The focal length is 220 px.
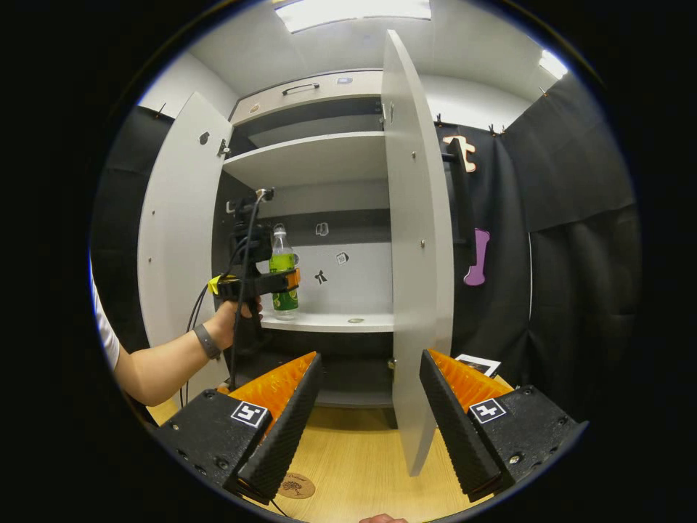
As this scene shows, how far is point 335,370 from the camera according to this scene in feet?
1.783

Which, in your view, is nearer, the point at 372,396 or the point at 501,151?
the point at 372,396

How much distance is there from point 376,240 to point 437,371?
22.38 inches

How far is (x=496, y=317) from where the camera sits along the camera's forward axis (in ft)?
2.711

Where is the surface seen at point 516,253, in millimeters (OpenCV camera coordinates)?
(777, -62, 794)

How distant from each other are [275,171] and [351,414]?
2.605 ft

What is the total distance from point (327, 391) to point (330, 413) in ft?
0.436

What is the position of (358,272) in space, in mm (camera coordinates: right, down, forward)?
(29, 36, 669)

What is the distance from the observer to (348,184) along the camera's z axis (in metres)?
0.660

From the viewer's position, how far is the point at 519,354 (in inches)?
31.62

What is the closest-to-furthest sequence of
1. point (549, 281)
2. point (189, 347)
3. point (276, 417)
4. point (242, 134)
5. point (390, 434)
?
1. point (276, 417)
2. point (189, 347)
3. point (390, 434)
4. point (242, 134)
5. point (549, 281)

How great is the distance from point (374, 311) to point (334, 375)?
23.0 cm

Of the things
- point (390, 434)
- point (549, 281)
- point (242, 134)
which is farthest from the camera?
point (549, 281)

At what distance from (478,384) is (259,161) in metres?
0.607

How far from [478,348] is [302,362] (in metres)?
1.049

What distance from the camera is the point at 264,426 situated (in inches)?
2.26

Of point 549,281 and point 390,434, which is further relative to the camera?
point 549,281

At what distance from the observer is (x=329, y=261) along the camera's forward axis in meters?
0.683

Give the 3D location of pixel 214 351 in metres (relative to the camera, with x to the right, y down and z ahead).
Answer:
(-0.232, 0.163, 0.285)

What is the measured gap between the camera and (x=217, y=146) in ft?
1.373

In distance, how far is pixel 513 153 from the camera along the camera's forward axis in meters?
0.720

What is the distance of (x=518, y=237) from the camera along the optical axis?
78.8 centimetres

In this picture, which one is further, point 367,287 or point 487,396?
point 367,287
